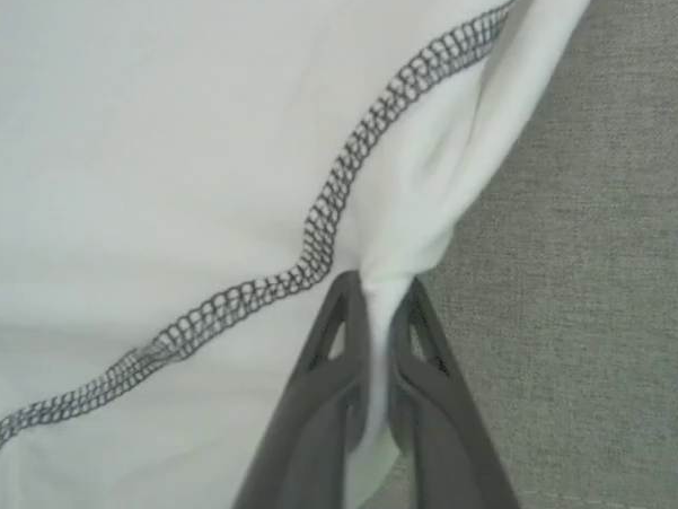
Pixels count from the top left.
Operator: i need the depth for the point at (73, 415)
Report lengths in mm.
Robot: 188
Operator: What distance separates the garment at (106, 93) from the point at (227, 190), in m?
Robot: 0.062
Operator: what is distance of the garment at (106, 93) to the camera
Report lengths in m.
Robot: 0.197
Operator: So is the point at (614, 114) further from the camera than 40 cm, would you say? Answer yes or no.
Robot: no
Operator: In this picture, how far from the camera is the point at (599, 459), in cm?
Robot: 15.8
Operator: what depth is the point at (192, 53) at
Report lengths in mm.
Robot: 189
